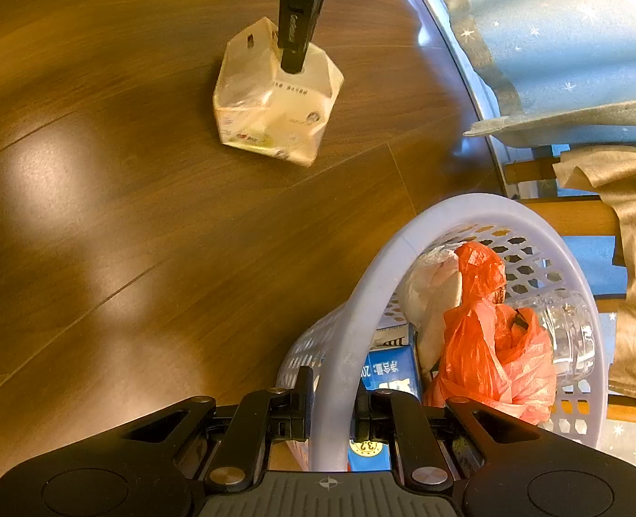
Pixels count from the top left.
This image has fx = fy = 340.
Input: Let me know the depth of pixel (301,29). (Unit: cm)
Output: 17.0 cm
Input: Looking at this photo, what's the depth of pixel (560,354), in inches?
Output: 6.7 in
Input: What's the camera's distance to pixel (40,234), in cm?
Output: 17.7 cm
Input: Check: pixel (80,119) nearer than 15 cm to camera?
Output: no
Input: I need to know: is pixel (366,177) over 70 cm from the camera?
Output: no
